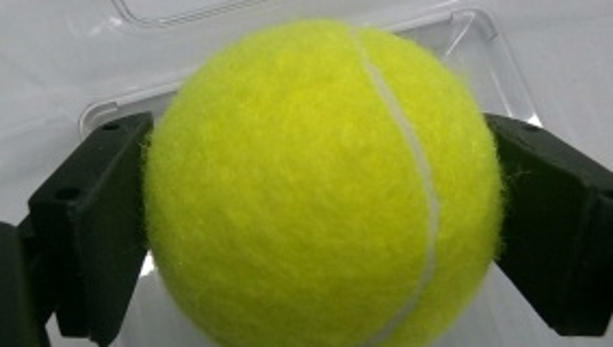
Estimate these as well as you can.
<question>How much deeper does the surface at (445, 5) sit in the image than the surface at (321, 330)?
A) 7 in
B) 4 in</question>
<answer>B</answer>
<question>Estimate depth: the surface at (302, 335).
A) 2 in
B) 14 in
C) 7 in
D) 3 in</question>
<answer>D</answer>
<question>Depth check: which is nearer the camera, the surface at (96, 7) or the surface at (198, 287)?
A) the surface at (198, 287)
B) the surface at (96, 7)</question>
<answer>A</answer>
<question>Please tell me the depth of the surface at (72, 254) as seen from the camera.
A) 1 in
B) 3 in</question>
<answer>B</answer>
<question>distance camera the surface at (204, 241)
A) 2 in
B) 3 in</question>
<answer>B</answer>
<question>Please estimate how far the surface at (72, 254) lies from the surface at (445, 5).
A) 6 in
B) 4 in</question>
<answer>A</answer>
